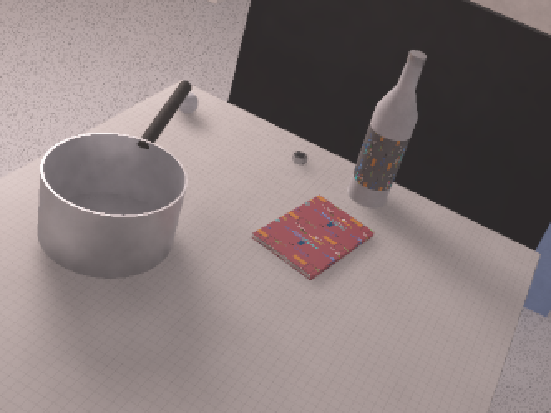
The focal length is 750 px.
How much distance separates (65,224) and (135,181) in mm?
196

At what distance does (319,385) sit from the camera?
3.358 ft

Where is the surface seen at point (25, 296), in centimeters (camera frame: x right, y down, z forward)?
(-32.6, 11.6, 104.1)

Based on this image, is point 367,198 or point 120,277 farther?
point 367,198

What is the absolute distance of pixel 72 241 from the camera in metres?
1.061

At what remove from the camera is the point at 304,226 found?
1.276 metres

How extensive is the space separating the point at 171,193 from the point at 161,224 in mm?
116

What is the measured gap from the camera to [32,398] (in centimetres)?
92.0

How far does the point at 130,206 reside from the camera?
1226 millimetres

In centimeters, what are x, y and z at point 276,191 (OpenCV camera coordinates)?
(0.2, -2.7, 135.4)

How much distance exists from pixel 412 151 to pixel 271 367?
83.4cm

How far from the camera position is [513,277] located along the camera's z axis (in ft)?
4.294

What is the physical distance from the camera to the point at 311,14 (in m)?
1.683

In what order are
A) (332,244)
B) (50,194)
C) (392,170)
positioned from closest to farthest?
(50,194) < (332,244) < (392,170)

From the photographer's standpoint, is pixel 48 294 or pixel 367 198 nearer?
pixel 48 294

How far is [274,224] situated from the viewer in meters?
1.262

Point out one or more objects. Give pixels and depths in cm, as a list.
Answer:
- pot [117, 189]: 123.8 cm
- bottle [387, 138]: 129.1 cm
- book [312, 236]: 126.0 cm

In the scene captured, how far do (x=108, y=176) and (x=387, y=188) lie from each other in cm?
48.6
